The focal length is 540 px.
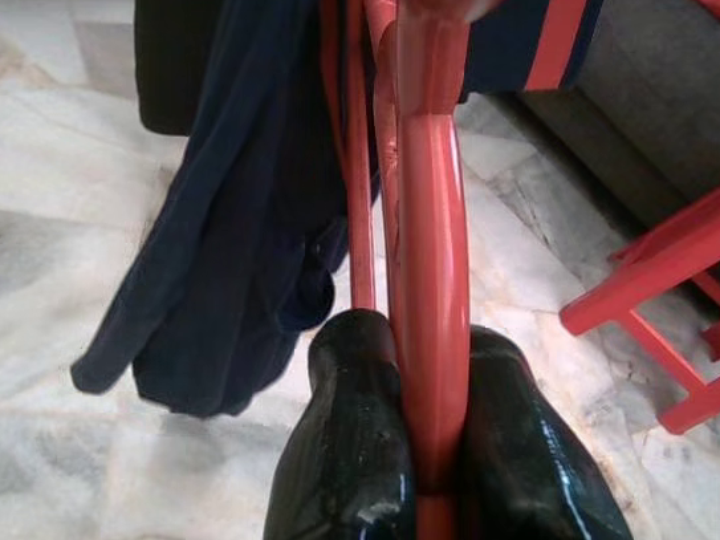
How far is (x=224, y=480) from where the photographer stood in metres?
0.710

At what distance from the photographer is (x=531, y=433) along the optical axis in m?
0.062

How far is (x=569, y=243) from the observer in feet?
4.126

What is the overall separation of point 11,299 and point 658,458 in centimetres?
113.4

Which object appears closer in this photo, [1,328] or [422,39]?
[422,39]

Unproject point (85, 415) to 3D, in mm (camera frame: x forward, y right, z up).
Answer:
(697, -359, -191)

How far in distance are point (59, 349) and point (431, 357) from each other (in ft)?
2.614

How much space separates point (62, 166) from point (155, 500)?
0.563 metres

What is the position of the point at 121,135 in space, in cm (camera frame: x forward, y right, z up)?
(96.1, -42.3, 23.7)

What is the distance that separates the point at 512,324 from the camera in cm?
104.8

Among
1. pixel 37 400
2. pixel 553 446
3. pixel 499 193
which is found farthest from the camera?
pixel 499 193

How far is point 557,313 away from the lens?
1.113 m

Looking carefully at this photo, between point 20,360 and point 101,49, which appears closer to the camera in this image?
point 20,360

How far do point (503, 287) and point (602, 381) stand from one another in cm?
27.0

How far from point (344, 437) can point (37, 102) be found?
3.556 ft

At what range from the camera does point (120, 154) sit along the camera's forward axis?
94.0 cm

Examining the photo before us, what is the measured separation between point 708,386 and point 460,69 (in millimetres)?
1160

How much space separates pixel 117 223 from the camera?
87.0cm

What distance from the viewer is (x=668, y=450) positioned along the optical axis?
1.027 metres

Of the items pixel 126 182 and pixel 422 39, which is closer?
pixel 422 39

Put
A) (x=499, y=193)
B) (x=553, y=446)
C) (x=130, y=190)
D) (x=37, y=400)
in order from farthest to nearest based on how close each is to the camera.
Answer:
(x=499, y=193), (x=130, y=190), (x=37, y=400), (x=553, y=446)

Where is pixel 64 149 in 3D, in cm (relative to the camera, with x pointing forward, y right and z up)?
(90.8, -49.6, 20.2)

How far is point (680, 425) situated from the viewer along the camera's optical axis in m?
1.061
